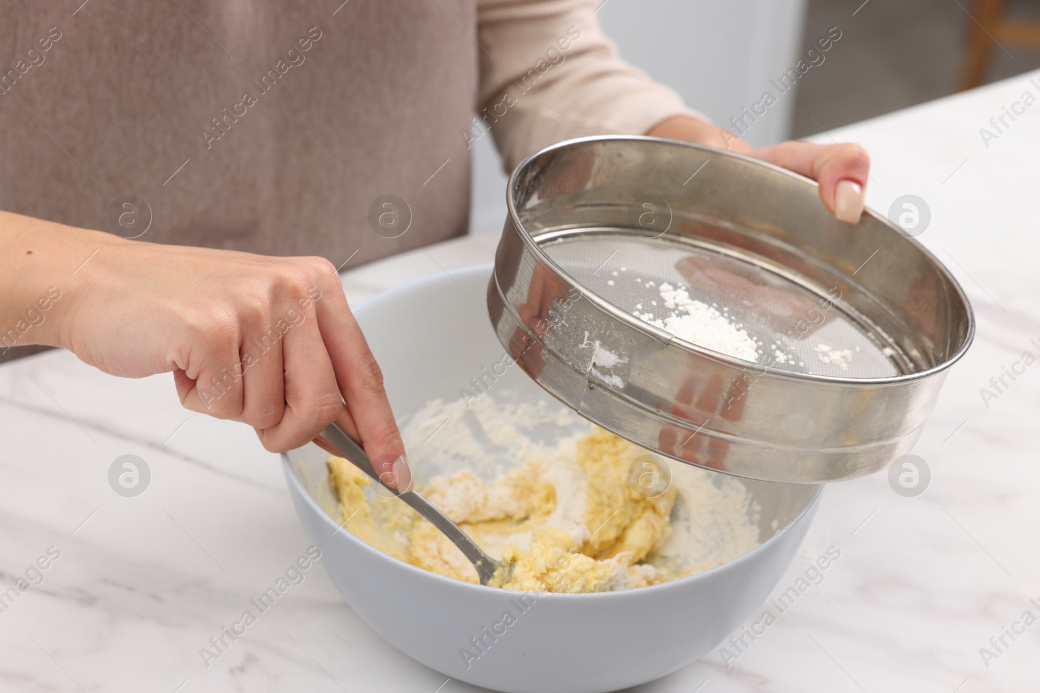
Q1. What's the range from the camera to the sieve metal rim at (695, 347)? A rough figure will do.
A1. Estimated at 48 centimetres.

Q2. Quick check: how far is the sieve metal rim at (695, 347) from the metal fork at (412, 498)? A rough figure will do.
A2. approx 17 centimetres

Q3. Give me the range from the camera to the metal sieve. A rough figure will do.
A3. Its depth is about 63 centimetres.

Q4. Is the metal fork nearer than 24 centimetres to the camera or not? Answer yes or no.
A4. no

